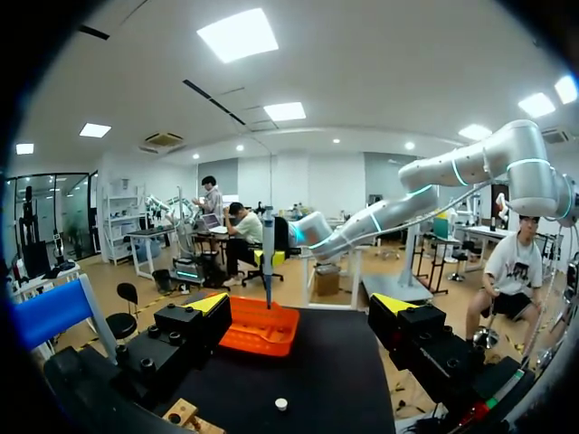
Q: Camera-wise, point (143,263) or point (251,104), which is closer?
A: Point (251,104)
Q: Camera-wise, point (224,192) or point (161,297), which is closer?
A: Point (161,297)
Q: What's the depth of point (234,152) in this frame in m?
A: 4.80 metres
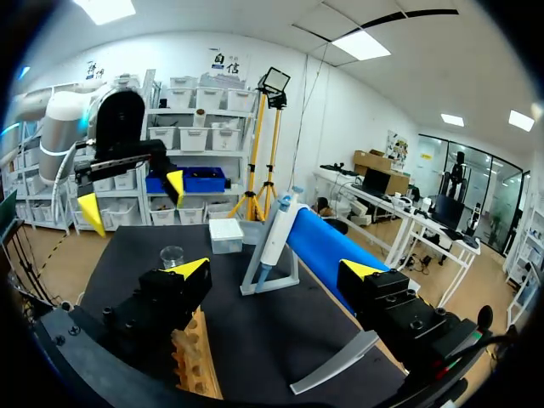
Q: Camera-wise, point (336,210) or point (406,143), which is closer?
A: Point (336,210)
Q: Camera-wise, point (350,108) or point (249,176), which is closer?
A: Point (249,176)
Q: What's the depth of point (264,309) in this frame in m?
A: 0.37 metres
